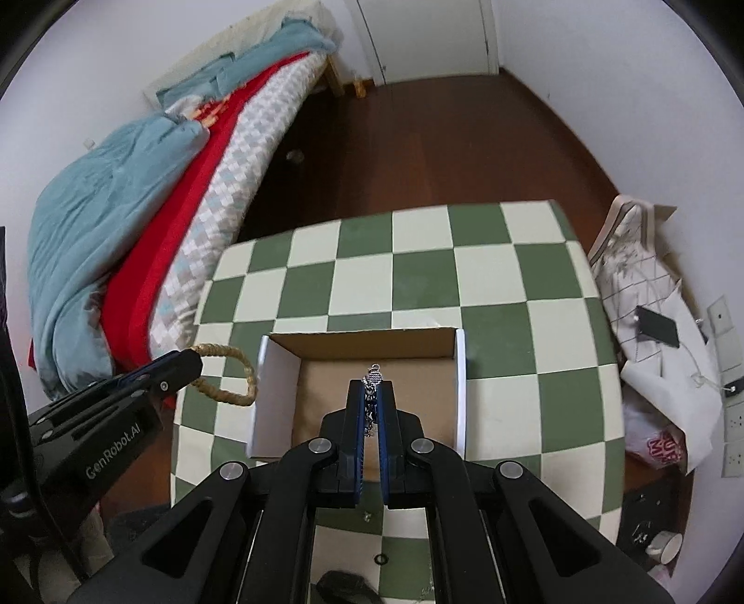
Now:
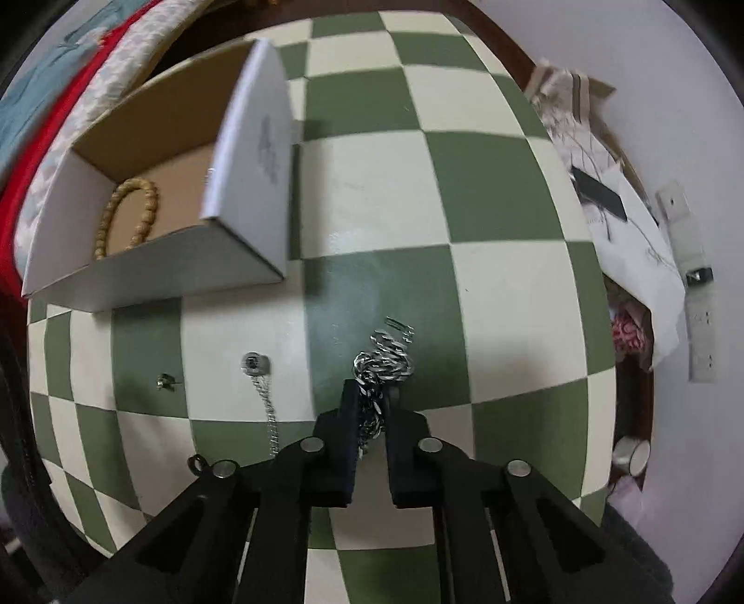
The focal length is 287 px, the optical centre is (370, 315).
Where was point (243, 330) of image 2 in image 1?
hidden
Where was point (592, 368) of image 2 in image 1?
[605, 509]
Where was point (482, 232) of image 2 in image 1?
[559, 443]
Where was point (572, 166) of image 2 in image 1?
[637, 306]
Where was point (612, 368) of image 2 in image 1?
[618, 507]
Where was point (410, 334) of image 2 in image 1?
hidden
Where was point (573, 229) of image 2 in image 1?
[611, 432]
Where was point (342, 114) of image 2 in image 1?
[489, 355]
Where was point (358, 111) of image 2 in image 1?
[499, 353]
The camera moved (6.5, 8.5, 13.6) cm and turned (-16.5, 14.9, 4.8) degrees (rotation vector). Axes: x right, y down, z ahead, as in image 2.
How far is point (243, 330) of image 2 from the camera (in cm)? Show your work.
In image 1: hidden, so can't triangulate
Depth ≈ 13.8 cm
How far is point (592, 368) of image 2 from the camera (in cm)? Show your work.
In image 1: (605, 509)
Lens distortion: too large to triangulate
Depth ≈ 12.9 cm
